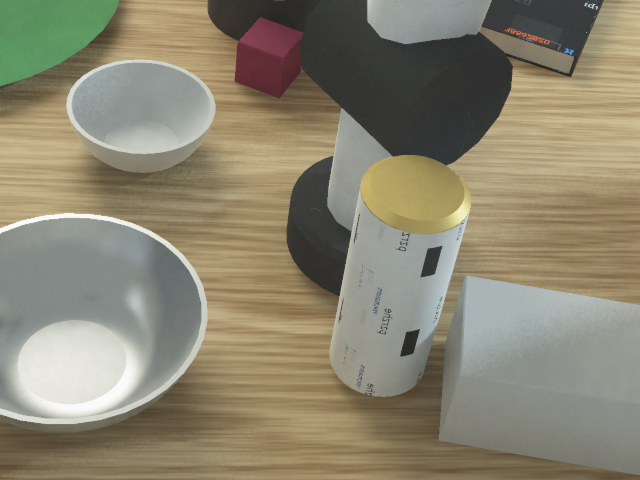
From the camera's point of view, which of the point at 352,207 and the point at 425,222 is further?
the point at 352,207

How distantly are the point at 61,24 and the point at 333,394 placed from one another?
0.35m

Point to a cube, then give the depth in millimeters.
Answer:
[268, 57], 776 millimeters

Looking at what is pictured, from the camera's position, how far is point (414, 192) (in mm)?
547

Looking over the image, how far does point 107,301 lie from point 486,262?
0.751ft

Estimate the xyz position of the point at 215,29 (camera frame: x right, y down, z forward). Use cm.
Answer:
(-7.6, -15.2, 84.4)

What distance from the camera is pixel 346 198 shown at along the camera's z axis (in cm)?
65.3

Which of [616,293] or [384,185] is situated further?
[616,293]

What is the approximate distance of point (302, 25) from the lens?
0.83 metres

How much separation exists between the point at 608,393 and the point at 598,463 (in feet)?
0.18

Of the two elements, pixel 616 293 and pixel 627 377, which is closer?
pixel 627 377

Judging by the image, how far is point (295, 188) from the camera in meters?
0.69

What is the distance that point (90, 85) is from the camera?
0.74 metres

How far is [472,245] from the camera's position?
0.72 m

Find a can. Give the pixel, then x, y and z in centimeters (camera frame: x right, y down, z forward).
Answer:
[397, 273], at (3.7, 1.6, 55.4)

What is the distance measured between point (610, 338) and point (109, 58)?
1.315 ft

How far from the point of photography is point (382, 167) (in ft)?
1.83

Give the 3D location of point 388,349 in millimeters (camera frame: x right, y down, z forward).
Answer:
(35, 56, 594)

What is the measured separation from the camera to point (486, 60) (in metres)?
0.58
